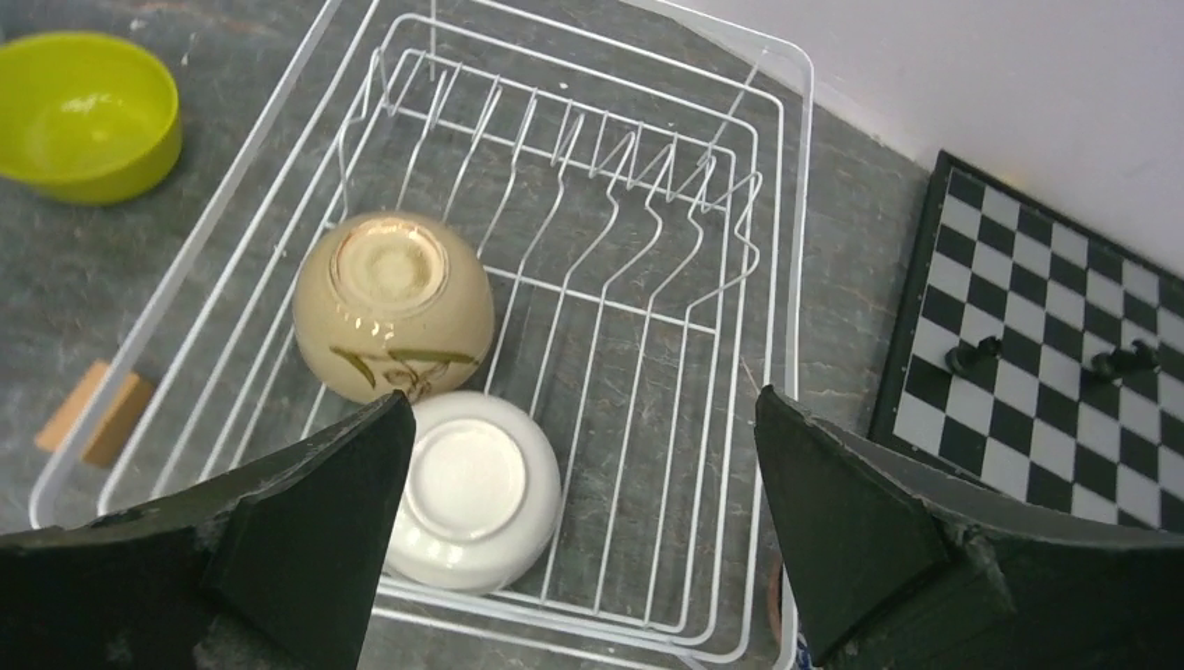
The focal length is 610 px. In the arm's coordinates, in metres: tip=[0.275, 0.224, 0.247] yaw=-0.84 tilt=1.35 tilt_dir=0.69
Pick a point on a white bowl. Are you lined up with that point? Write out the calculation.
White bowl: pixel (479, 508)
Spot straight below the gripper: (517, 514)
Gap right in the picture ≈ -0.019 m
Gap up in the picture ≈ 0.003 m
Picture right, in the arm's axes = (cos(yaw), sin(yaw)) = (cos(-0.84), sin(-0.84)) = (0.667, -0.745)
Picture up, in the arm's axes = (-sin(yaw), cos(yaw)) = (0.745, 0.667)
Move = gap right · picture right + gap up · picture up = -0.019 · (0.667, -0.745) + 0.003 · (0.745, 0.667) = (-0.010, 0.016) m
Goal = tip + move = (0.275, 0.224) + (-0.010, 0.016) = (0.265, 0.240) m
Length of the move = √((-0.010)² + 0.016²) = 0.019 m
Lined up (within 0.02 m)? 0.019 < 0.02, so yes
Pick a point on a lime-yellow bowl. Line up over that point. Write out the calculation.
Lime-yellow bowl: pixel (88, 90)
Spot straight below the gripper: (517, 514)
Gap right in the picture ≈ -0.292 m
Gap up in the picture ≈ 0.269 m
Picture right, in the arm's axes = (cos(yaw), sin(yaw)) = (cos(-0.84), sin(-0.84)) = (0.667, -0.745)
Picture up, in the arm's axes = (-sin(yaw), cos(yaw)) = (0.745, 0.667)
Move = gap right · picture right + gap up · picture up = -0.292 · (0.667, -0.745) + 0.269 · (0.745, 0.667) = (0.006, 0.397) m
Goal = tip + move = (0.275, 0.224) + (0.006, 0.397) = (0.281, 0.621) m
Length of the move = √(0.006² + 0.397²) = 0.397 m
Lined up to begin with (within 0.02 m)? 0.397 ≥ 0.02, so no
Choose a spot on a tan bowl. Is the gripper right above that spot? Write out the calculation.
Tan bowl: pixel (393, 300)
Spot straight below the gripper: (517, 514)
Gap right in the picture ≈ -0.071 m
Gap up in the picture ≈ 0.102 m
Picture right, in the arm's axes = (cos(yaw), sin(yaw)) = (cos(-0.84), sin(-0.84)) = (0.667, -0.745)
Picture up, in the arm's axes = (-sin(yaw), cos(yaw)) = (0.745, 0.667)
Move = gap right · picture right + gap up · picture up = -0.071 · (0.667, -0.745) + 0.102 · (0.745, 0.667) = (0.029, 0.121) m
Goal = tip + move = (0.275, 0.224) + (0.029, 0.121) = (0.304, 0.345) m
Length of the move = √(0.029² + 0.121²) = 0.124 m
Lined up (within 0.02 m)? 0.124 ≥ 0.02, so no
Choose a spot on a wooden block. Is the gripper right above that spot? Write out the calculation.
Wooden block: pixel (101, 452)
Spot straight below the gripper: (517, 514)
Gap right in the picture ≈ -0.219 m
Gap up in the picture ≈ 0.035 m
Picture right, in the arm's axes = (cos(yaw), sin(yaw)) = (cos(-0.84), sin(-0.84)) = (0.667, -0.745)
Picture up, in the arm's axes = (-sin(yaw), cos(yaw)) = (0.745, 0.667)
Move = gap right · picture right + gap up · picture up = -0.219 · (0.667, -0.745) + 0.035 · (0.745, 0.667) = (-0.120, 0.186) m
Goal = tip + move = (0.275, 0.224) + (-0.120, 0.186) = (0.155, 0.410) m
Length of the move = √((-0.120)² + 0.186²) = 0.221 m
Lined up (within 0.02 m)? 0.221 ≥ 0.02, so no
